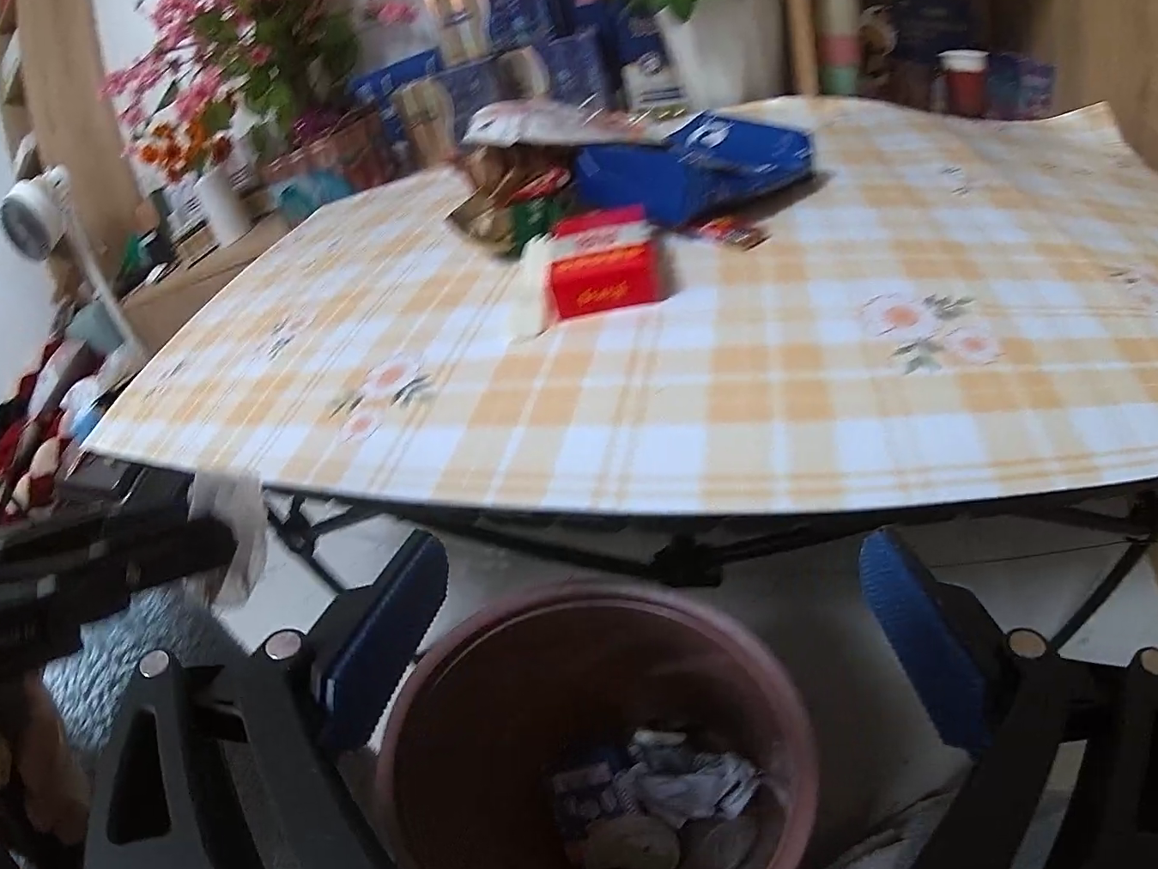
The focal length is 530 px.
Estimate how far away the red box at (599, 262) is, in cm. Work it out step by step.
True size ≈ 5.7 cm
Edge pixels: (549, 272), (656, 251)
Apparent size = √((656 - 549)² + (272 - 251)²) = 109 px
Depth = focal length · true size / apparent size = 530 · 5.7 / 109 = 27.7 cm
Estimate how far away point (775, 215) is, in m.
0.342
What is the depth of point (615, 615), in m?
0.328
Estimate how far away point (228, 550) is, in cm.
12.0
